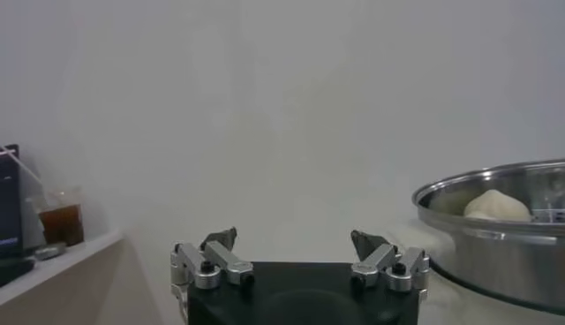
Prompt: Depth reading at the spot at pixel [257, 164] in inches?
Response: ~26 inches

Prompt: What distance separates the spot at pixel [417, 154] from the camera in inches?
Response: ~25 inches

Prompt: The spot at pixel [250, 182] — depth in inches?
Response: ~26 inches

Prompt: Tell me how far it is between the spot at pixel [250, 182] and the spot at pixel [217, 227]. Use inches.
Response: ~5 inches

